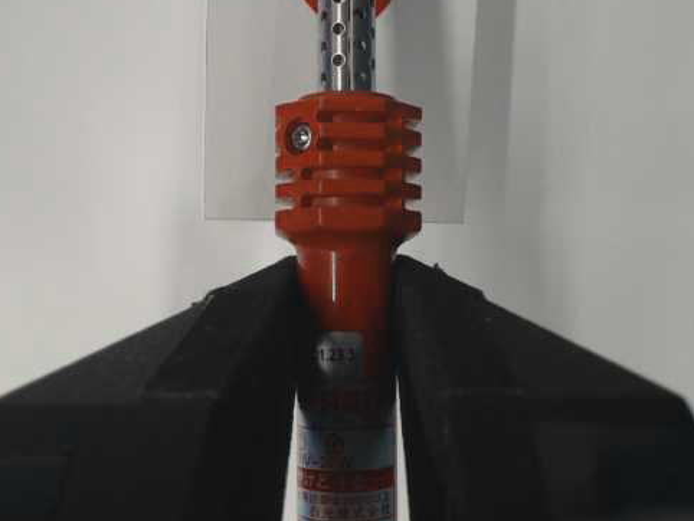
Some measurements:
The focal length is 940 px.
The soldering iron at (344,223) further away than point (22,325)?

No

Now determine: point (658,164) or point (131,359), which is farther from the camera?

Given point (658,164) and point (131,359), the farther one from the lens is point (658,164).

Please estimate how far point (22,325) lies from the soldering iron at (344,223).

In the real scene, point (22,325) and the soldering iron at (344,223) are separated by 3.8 inches, point to point.

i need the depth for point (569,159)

The distance from the camera to point (569,159) comes out to 8.5 inches.

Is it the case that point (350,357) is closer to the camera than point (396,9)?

Yes

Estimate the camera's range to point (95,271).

Relative to the camera, point (95,271) sits at a depth of 8.1 inches.

